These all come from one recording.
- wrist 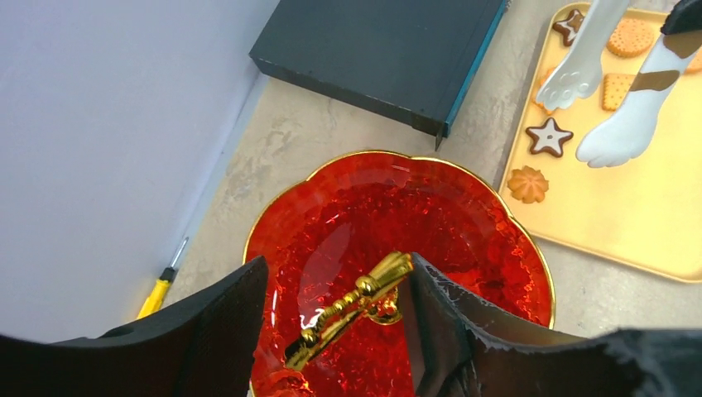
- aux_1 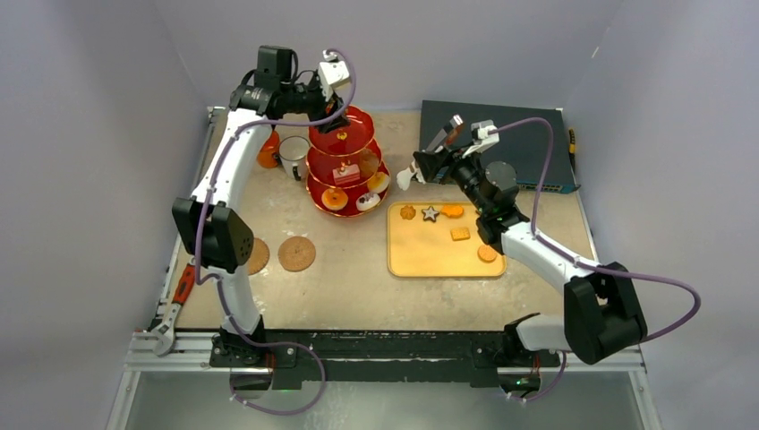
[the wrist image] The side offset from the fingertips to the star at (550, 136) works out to two hundred thirty-four millimetres right.
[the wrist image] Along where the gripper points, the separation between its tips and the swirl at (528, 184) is two hundred four millimetres.
